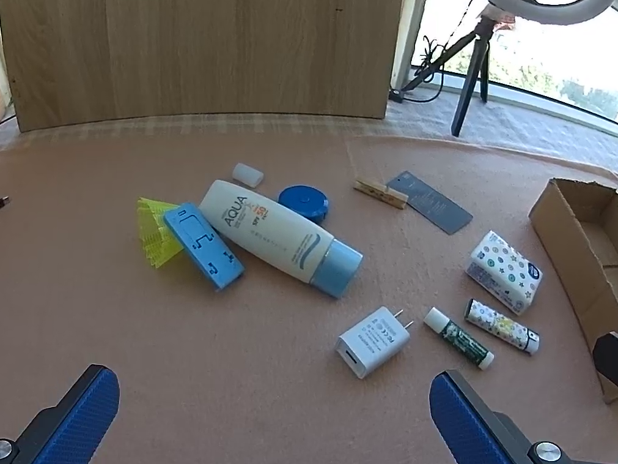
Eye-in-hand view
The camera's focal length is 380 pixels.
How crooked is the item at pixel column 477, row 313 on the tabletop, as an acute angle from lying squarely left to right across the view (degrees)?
29
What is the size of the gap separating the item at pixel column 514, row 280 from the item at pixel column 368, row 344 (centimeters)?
10.1
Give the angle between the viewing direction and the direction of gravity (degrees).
42
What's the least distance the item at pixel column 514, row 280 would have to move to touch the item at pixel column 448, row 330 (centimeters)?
6.2
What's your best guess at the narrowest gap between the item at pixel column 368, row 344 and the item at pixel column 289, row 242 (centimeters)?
3.2
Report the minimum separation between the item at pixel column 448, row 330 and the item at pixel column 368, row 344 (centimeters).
2.8
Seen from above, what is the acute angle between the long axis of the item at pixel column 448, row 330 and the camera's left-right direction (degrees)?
42
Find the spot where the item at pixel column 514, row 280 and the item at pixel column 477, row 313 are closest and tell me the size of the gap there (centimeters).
1.3
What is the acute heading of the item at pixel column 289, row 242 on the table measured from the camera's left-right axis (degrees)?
23
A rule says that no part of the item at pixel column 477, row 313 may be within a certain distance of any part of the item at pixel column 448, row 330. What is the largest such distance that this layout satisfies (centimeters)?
2.2
